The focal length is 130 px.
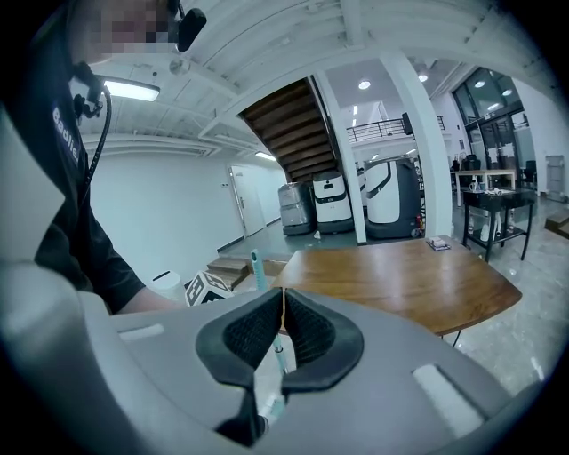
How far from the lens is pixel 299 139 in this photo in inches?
96.20

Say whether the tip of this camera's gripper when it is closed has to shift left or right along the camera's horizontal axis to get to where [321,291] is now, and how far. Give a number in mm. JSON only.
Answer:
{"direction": "right", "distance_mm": 151}

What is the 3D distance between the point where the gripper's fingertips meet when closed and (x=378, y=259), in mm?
676

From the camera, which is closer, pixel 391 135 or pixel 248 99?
pixel 248 99

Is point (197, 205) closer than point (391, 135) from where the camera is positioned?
Yes

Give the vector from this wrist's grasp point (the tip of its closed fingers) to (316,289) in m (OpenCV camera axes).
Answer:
(0.134, 0.224, 0.405)

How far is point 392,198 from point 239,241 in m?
3.29

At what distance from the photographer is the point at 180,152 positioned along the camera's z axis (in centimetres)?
203.1

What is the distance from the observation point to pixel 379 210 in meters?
1.53

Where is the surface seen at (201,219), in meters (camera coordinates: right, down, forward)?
(-1.741, -0.059, 2.542)

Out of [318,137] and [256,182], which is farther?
[256,182]

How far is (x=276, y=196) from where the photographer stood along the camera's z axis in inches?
204.58

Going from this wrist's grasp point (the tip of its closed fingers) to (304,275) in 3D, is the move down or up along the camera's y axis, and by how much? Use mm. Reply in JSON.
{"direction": "down", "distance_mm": 209}

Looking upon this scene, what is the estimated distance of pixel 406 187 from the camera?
1290 millimetres

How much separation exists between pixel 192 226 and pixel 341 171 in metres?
3.46

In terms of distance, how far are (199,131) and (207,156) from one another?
0.69 m

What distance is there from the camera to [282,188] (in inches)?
105.79

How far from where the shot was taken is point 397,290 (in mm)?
363

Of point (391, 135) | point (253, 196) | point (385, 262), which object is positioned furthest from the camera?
point (391, 135)

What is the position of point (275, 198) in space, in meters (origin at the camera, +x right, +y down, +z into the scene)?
(-0.380, -0.898, 5.117)

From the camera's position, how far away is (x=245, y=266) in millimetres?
2121

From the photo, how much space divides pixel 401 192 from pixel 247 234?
3.46 meters

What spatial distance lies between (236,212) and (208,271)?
1.62 metres

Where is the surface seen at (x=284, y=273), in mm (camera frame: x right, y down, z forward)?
(-1, 275, 691)

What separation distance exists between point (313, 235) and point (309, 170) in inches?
66.13

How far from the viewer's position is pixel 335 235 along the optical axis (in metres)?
2.20

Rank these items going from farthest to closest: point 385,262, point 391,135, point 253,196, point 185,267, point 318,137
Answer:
point 391,135 → point 253,196 → point 318,137 → point 185,267 → point 385,262
